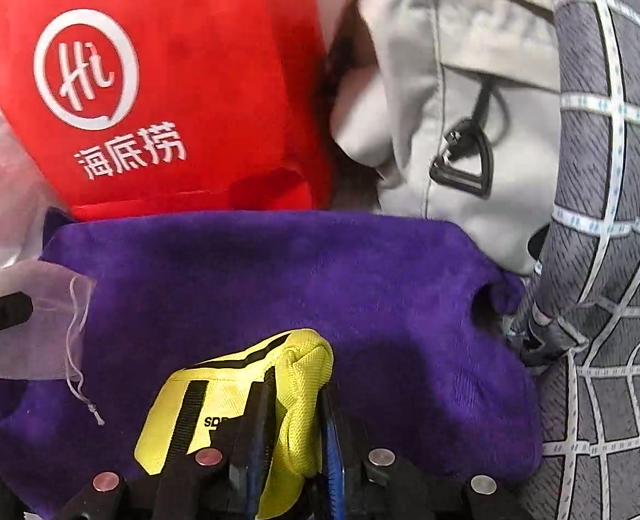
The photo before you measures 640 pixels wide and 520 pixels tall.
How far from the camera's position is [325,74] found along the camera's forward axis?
204 mm

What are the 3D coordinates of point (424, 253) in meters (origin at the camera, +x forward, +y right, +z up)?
(0.169, 0.054, 0.004)

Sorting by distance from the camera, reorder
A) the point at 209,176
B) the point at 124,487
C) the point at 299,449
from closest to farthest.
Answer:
1. the point at 124,487
2. the point at 299,449
3. the point at 209,176

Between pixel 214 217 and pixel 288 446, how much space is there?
0.157m

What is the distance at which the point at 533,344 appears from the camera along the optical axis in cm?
12.6

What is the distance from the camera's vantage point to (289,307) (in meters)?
0.190

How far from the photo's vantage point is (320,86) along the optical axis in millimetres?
197

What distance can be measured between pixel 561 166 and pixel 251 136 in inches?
5.83

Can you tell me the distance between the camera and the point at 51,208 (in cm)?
24.2

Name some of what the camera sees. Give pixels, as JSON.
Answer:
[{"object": "yellow pouch", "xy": [234, 389]}]

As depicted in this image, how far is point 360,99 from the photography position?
0.180 meters

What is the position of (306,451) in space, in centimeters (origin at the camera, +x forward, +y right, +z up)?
(8.5, -0.3, -5.5)

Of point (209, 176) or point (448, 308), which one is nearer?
point (448, 308)

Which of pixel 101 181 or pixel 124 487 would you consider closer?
pixel 124 487

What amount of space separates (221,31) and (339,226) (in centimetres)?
12.3

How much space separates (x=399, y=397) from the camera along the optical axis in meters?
0.147

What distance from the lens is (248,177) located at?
7.50 inches

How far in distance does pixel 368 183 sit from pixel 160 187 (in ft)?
0.485
